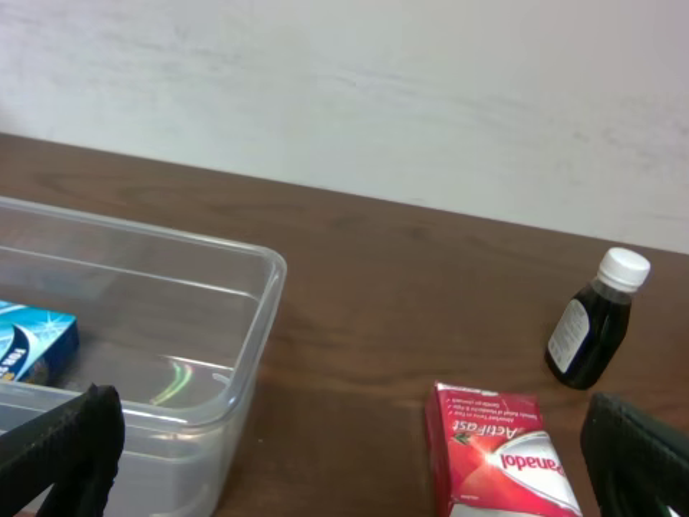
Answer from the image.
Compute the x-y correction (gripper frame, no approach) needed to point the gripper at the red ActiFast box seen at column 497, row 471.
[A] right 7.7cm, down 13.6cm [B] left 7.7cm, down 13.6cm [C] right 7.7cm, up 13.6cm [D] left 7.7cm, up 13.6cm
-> A
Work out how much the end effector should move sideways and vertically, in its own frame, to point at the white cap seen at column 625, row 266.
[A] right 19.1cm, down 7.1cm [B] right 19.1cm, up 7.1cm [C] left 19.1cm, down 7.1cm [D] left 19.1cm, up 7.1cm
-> A
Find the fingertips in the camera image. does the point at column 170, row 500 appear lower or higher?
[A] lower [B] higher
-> A
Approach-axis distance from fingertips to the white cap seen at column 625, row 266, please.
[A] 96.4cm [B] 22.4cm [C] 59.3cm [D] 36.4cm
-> B
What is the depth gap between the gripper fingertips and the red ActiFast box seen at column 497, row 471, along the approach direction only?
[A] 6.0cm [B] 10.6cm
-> B
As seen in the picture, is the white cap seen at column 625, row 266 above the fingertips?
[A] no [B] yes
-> B
